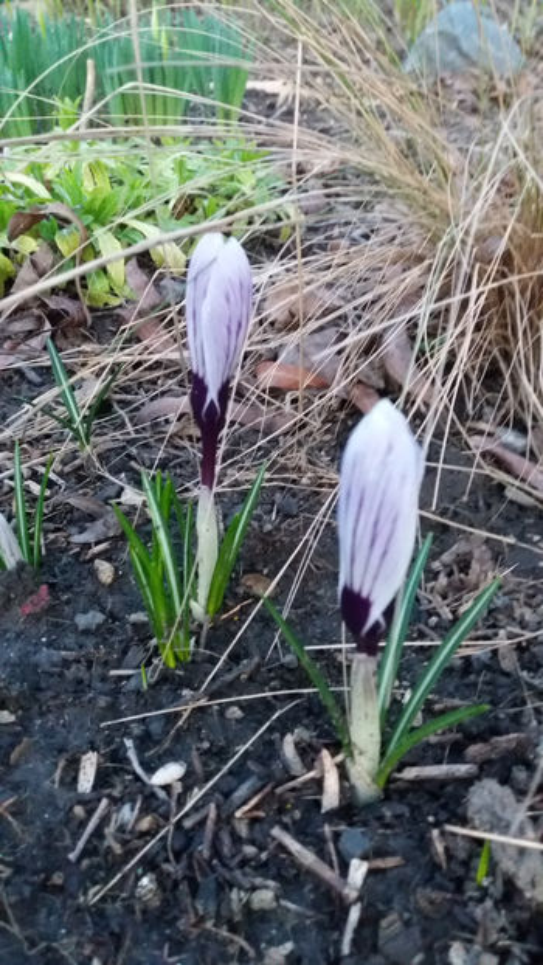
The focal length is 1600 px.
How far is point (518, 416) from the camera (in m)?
0.603
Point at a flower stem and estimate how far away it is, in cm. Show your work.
Location: (363, 729)
Edge pixels: (363, 653), (363, 804)
Span in the image = 804 - 653 = 151 px
Actual span: about 4.0 cm
Depth = focal length * actual span / span in the image = 1600 * 4.0 / 151 = 42.4 cm
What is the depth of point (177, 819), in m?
0.442
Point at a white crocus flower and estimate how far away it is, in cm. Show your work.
Location: (373, 560)
Edge pixels: (360, 799), (385, 402)
Span in the image = sqrt((385 - 360)^2 + (799 - 402)^2) = 398 px
Actual span: about 9.3 cm
Depth = focal length * actual span / span in the image = 1600 * 9.3 / 398 = 37.4 cm
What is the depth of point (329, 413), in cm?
61.1
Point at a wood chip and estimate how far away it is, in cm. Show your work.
Location: (315, 864)
Edge pixels: (272, 829), (356, 899)
Span in the image = sqrt((356 - 272)^2 + (899 - 829)^2) = 109 px
Actual span: about 2.9 cm
Depth = focal length * actual span / span in the image = 1600 * 2.9 / 109 = 42.6 cm
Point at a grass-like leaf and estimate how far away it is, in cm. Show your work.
Location: (163, 568)
Edge pixels: (155, 475), (174, 666)
Span in the image = sqrt((174 - 155)^2 + (666 - 475)^2) = 192 px
Actual span: about 5.7 cm
Depth = focal length * actual span / span in the image = 1600 * 5.7 / 192 = 47.5 cm
